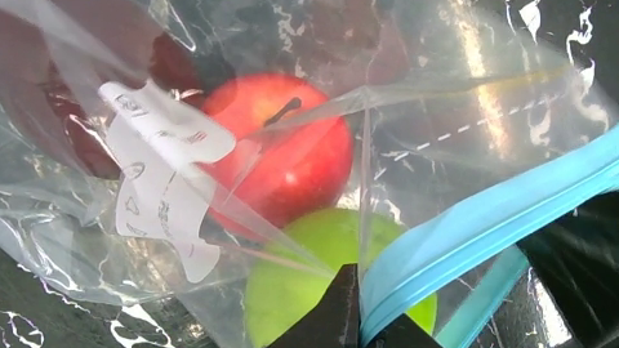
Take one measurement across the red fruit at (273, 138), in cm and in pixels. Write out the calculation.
Physical size: about 8.2 cm
Edges: (246, 76), (305, 212)
Size in pixels = sqrt((305 - 246)^2 + (212 - 76)^2) = 148 px
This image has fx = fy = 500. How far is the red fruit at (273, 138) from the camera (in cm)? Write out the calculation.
Distance from the camera = focal length * physical size / size in pixels = 500 * 8.2 / 148 = 27.7 cm
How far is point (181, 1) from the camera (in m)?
0.260
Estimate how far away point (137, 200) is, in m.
0.273
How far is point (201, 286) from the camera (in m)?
0.300
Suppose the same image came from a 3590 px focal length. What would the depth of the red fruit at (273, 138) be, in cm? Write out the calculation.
Distance from the camera = focal length * physical size / size in pixels = 3590 * 8.2 / 148 = 198.9 cm
